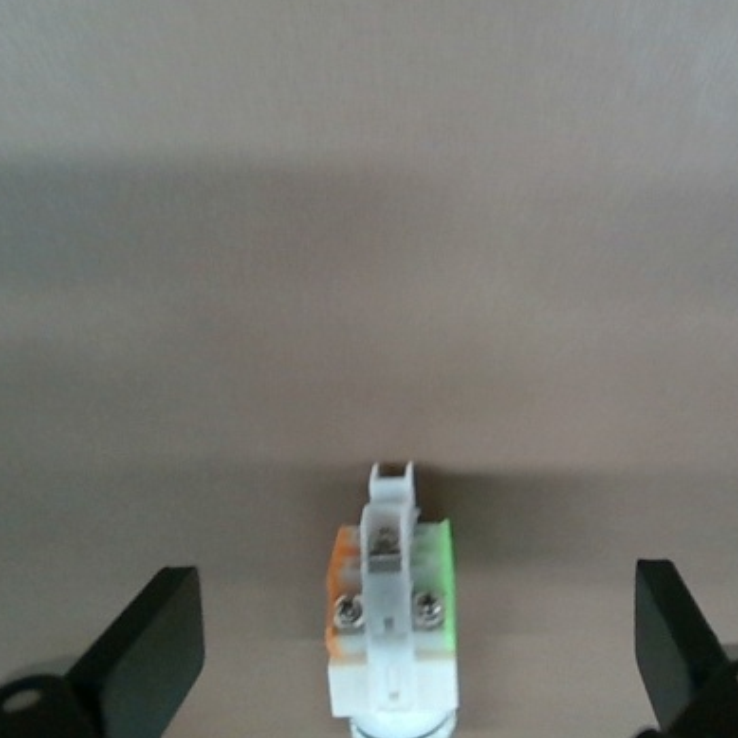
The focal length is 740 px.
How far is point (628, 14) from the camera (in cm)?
17.2
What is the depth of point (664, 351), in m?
0.192
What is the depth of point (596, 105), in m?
0.176
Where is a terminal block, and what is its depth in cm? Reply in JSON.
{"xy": [393, 672], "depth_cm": 17.5}
